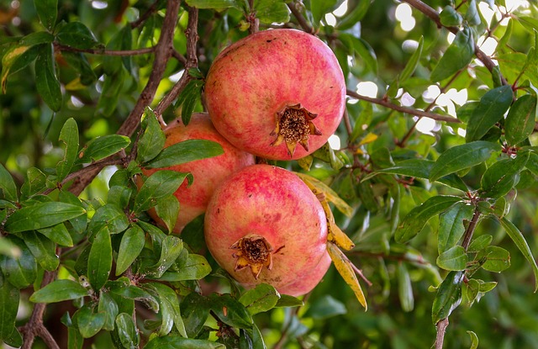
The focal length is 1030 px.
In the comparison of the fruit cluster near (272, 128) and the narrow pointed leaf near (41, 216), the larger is the fruit cluster.
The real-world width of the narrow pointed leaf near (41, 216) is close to 0.014 metres.
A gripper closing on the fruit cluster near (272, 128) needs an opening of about 0.115 metres.
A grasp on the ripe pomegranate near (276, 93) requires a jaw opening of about 0.092 metres.
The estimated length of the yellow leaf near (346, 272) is 0.052 metres.
